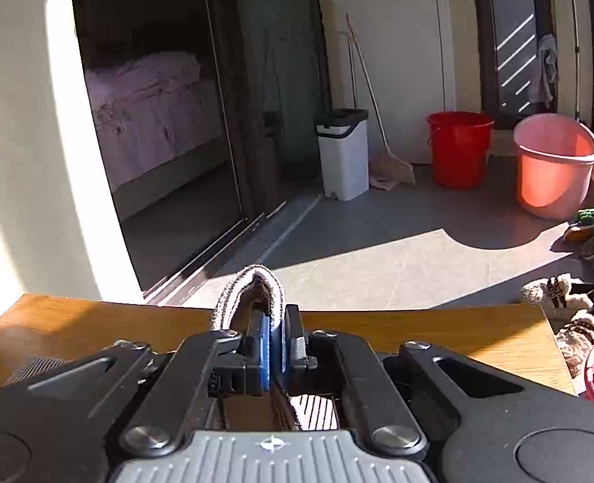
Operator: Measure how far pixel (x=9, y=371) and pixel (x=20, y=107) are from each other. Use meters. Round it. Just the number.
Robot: 0.5
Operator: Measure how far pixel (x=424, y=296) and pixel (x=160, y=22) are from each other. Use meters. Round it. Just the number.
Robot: 1.5
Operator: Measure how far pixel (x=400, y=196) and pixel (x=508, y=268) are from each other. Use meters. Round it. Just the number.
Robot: 0.7
